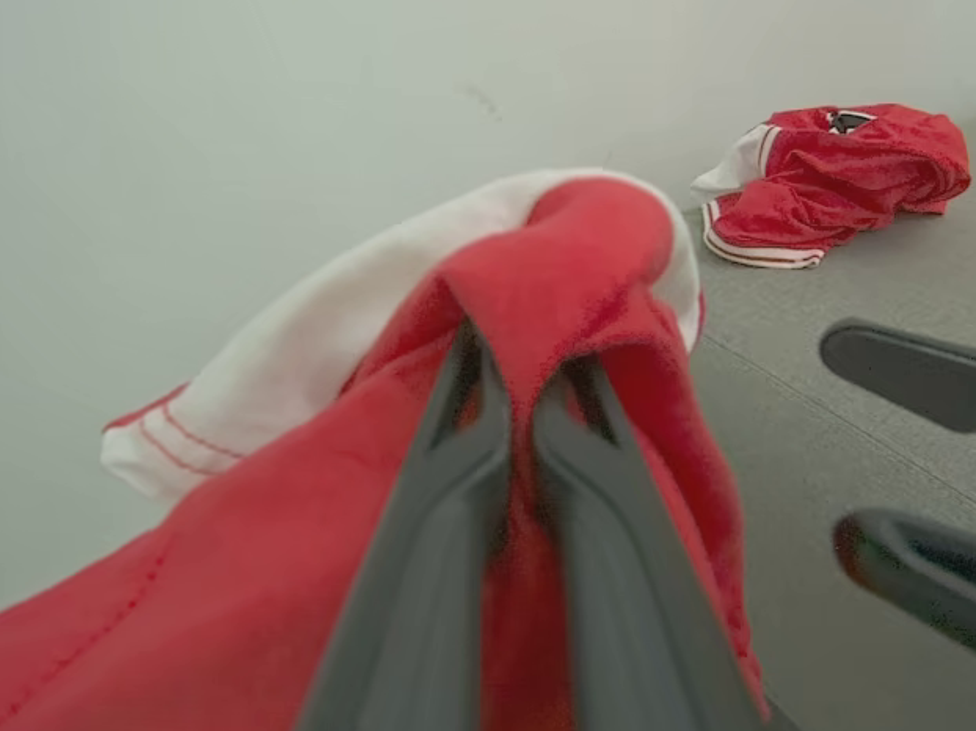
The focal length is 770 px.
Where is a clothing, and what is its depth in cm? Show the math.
Pixel: (833, 168)
Edges: (705, 226), (955, 124)
Apparent span = √((955 - 705)² + (226 - 124)²) = 270 px
True span ≈ 18.9 cm
Depth = focal length × true span / apparent span = 770 × 18.9 / 270 = 53.9 cm
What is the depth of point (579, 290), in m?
0.09
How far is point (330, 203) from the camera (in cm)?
63.9
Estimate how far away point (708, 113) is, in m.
0.87
